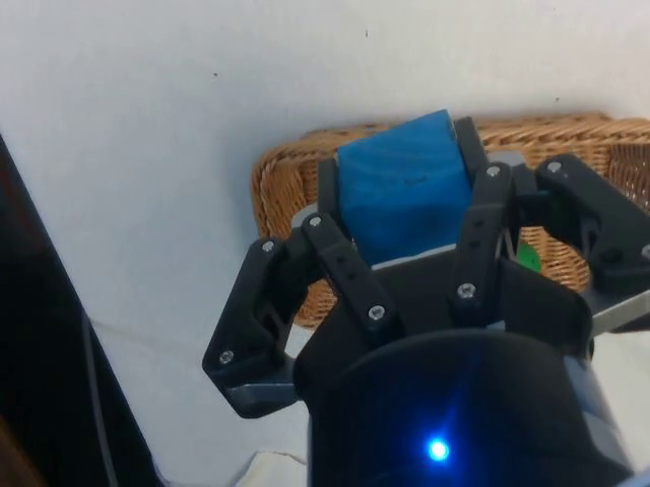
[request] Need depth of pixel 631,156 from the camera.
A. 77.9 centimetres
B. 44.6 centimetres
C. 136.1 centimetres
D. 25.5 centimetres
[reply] B
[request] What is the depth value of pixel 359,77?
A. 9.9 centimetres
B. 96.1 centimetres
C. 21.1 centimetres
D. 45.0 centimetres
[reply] D
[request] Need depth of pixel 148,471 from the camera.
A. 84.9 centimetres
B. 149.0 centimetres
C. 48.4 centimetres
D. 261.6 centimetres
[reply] A
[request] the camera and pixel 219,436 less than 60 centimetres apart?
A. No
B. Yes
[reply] A
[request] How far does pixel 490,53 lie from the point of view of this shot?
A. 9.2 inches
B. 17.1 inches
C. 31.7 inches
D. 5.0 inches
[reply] B
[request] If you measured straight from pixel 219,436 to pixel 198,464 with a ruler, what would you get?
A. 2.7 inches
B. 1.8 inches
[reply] A
